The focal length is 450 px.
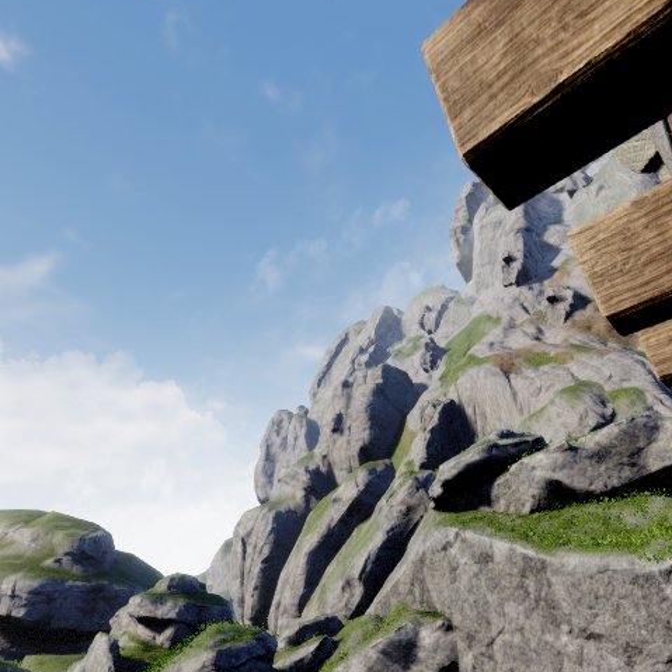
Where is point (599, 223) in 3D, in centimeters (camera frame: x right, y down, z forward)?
(126, -53, 227)

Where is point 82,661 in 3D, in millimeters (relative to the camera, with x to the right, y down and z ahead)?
(-18989, 24371, 31086)

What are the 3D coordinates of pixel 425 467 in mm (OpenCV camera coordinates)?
(11153, 16805, 56104)

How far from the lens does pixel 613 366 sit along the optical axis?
171 feet

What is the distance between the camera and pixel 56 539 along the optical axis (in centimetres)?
5263

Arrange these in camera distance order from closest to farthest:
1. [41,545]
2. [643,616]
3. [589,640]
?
[643,616] < [589,640] < [41,545]

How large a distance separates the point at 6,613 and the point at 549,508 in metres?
52.9

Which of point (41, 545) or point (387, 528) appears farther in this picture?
point (41, 545)

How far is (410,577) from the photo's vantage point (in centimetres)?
3445

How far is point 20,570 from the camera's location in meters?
47.0

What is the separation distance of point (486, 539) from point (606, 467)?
33.2 ft

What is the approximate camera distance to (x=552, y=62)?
110 cm

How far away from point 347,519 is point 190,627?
3240 cm

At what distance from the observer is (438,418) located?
5937cm

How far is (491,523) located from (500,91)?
109ft

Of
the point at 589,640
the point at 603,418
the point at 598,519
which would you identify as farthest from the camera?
the point at 603,418

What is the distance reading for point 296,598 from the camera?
188ft

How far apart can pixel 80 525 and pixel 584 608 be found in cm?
6041

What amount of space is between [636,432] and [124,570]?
60.6 meters

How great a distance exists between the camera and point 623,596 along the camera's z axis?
69.5 feet

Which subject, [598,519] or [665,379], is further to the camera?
[598,519]

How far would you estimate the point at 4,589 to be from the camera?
44.3 metres

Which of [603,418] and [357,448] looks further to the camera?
[357,448]
